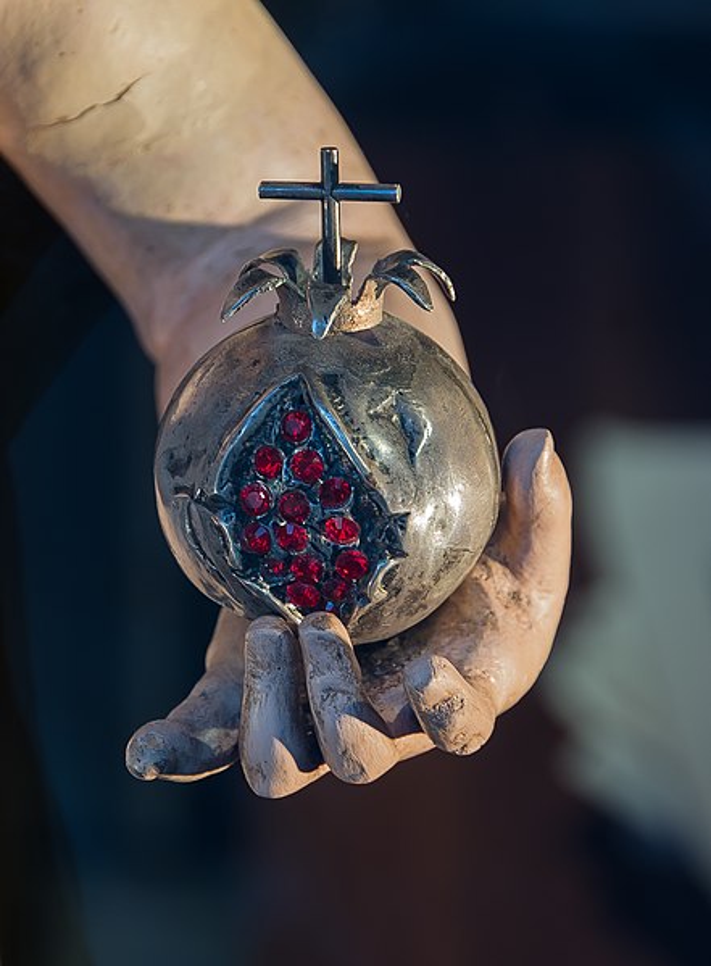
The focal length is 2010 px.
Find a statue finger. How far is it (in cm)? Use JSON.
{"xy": [276, 715], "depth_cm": 47.3}
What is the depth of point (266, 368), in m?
0.45
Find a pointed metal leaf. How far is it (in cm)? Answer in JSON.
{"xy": [413, 262], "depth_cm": 45.9}
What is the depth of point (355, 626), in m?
0.47
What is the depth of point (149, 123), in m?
0.61
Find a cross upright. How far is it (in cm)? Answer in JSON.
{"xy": [329, 205], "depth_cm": 45.5}
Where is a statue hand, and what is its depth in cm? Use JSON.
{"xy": [381, 681], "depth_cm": 50.6}
